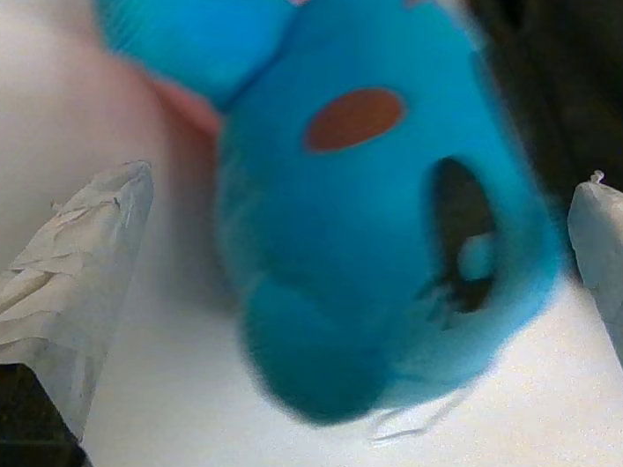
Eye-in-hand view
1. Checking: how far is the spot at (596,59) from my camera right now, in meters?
It's about 0.351 meters away.
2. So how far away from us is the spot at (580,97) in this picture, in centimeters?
I'd estimate 34.8 centimeters.
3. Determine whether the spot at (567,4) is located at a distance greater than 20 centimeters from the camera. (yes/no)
Yes.
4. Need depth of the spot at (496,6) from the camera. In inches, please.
I'd estimate 15.7 inches.
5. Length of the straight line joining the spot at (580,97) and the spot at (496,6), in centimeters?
approx 9.8 centimeters
